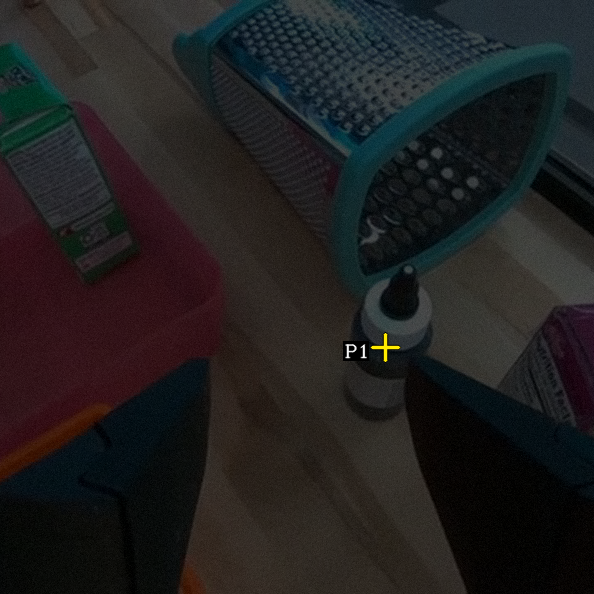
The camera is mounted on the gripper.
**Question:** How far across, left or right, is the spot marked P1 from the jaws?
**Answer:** 3.7 cm right.

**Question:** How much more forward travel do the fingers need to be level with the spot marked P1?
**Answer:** About 10.3 cm.

